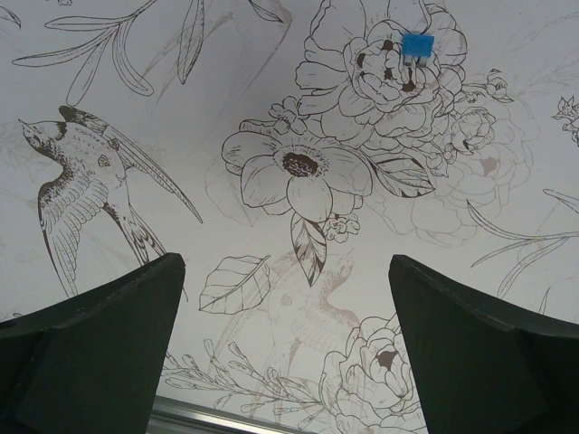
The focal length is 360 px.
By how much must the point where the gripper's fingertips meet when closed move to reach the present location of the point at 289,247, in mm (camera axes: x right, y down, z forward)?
(6, 2, 89)

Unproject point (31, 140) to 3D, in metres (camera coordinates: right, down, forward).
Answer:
(-0.160, -0.048, 0.217)

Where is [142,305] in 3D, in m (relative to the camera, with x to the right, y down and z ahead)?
(-0.046, 0.027, 0.110)

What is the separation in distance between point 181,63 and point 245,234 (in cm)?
11.4

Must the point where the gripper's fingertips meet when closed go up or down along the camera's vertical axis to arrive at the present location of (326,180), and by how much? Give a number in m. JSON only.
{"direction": "up", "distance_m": 0.043}

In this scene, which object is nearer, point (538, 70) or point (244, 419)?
point (538, 70)

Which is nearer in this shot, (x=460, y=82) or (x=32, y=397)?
(x=32, y=397)

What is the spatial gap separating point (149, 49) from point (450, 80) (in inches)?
7.50

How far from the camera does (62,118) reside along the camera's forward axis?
21.6 cm

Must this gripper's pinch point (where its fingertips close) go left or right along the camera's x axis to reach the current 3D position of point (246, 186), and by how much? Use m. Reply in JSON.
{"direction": "left", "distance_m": 0.022}

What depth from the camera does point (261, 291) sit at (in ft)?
0.797

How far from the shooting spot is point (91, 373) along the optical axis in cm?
8.2

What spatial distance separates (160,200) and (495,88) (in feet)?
0.757

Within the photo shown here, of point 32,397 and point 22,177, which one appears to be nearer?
point 32,397

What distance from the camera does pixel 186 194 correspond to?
0.229 m

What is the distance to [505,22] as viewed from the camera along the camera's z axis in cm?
22.4

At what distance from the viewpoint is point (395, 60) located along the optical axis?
0.733ft

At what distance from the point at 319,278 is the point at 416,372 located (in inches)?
4.98

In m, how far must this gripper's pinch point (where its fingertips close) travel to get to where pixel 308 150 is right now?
0.103

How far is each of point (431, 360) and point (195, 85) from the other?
0.196 meters

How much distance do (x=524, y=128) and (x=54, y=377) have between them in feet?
0.917

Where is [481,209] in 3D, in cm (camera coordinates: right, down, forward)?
(13.3, -0.6, 24.4)

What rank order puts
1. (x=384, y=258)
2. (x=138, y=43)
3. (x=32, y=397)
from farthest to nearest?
(x=384, y=258) → (x=138, y=43) → (x=32, y=397)

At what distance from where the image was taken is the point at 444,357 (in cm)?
9.7

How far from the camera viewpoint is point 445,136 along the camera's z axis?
0.766 feet

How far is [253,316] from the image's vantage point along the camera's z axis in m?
0.245

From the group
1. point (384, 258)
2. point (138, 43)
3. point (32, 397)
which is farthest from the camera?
point (384, 258)
